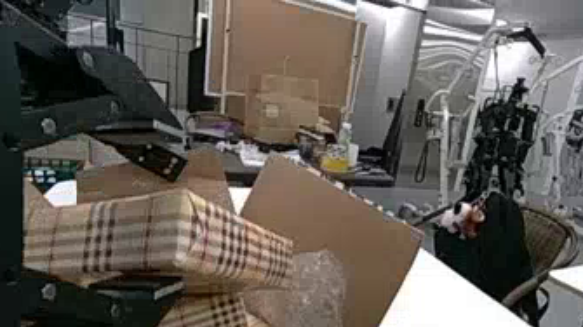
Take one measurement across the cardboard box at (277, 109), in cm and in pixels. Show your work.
True size ≈ 35.8 cm
Endpoints: (246, 109), (317, 109)
Size in the image = 317 - 246 = 71 px
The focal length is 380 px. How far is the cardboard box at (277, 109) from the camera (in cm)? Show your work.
Depth = focal length · true size / size in the image = 380 · 35.8 / 71 = 191.6 cm
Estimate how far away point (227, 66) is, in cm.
322.4
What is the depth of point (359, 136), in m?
5.701
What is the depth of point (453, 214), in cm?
131.0
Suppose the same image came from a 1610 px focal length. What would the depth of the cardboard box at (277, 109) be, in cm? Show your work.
Depth = focal length · true size / size in the image = 1610 · 35.8 / 71 = 811.8 cm
